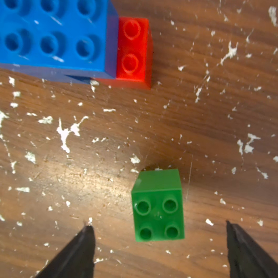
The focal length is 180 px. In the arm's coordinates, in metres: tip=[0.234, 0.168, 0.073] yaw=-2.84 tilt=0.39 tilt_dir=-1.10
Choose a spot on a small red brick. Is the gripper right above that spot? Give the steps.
Small red brick: at (133, 48)
Going straight down, the gripper lands at: (157, 225)
Gap right in the image ≈ -0.013 m
Gap up in the image ≈ 0.095 m
Image right, in the arm's axes = (cos(yaw), sin(yaw)) = (cos(-2.84), sin(-2.84)) = (-0.955, -0.297)
Image up, in the arm's axes = (-sin(yaw), cos(yaw)) = (0.297, -0.955)
Move = gap right · image right + gap up · image up = -0.013 · (-0.955, -0.297) + 0.095 · (0.297, -0.955) = (0.041, -0.087) m
New position = tip + move = (0.234, 0.168) + (0.041, -0.087) = (0.275, 0.081) m
Length of the move = √(0.041² + (-0.087)²) = 0.096 m
Lined up (within 0.02 m)? 0.096 ≥ 0.02, so no
